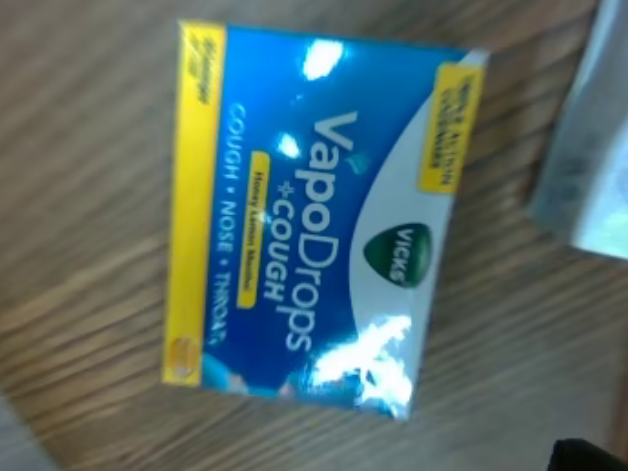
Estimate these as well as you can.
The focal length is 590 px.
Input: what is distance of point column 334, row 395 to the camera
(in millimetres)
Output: In this image, the depth of point column 334, row 395 is roughly 188 mm.
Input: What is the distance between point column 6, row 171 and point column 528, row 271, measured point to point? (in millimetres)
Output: The distance of point column 6, row 171 from point column 528, row 271 is about 181 mm.
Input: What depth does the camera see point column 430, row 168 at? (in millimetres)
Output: From the lens, point column 430, row 168 is about 164 mm away.
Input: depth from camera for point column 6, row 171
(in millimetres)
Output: From the viewpoint of this photo, point column 6, row 171 is 197 mm away.
